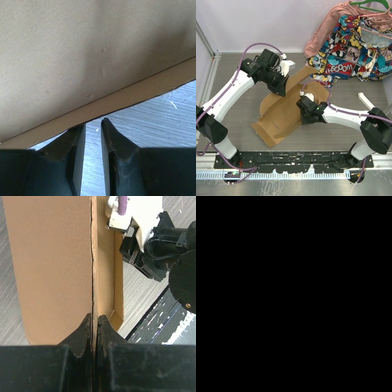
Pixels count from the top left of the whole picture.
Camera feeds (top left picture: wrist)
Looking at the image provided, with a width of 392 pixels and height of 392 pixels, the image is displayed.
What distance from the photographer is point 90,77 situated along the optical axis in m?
0.160

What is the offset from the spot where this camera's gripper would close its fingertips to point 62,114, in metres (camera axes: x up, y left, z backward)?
(0.003, 0.032, -0.031)

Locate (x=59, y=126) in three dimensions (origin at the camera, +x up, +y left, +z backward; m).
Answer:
(-0.028, 0.037, -0.169)

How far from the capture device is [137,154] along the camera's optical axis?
3.9 centimetres

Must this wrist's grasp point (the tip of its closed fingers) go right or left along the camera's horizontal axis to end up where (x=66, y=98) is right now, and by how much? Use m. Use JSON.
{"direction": "left", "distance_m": 0.026}

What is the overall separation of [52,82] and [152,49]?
0.310 feet

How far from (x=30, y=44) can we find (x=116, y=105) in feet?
0.305

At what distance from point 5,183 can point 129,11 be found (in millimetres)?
139

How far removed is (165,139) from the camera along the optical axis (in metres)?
0.174

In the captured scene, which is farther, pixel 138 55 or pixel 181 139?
pixel 181 139

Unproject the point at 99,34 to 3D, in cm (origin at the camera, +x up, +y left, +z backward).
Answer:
(5.2, -0.1, -14.5)

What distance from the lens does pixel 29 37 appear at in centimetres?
15.4

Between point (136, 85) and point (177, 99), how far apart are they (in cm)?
3.9

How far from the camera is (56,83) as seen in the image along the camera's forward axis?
16.8 cm

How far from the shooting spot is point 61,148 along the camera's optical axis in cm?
8.2

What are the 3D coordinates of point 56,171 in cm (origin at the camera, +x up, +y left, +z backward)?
(-2.0, 1.1, -4.7)

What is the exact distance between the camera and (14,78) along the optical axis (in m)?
0.171

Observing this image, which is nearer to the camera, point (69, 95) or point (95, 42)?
point (95, 42)

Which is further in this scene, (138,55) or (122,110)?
(122,110)

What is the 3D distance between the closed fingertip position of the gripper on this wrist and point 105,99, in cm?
2.7

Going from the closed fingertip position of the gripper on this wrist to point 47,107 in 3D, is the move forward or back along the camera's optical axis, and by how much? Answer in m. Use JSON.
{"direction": "forward", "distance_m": 0.030}

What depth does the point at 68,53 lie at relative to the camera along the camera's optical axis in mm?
154

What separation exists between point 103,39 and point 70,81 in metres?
0.048

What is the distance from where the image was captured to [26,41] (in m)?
0.155
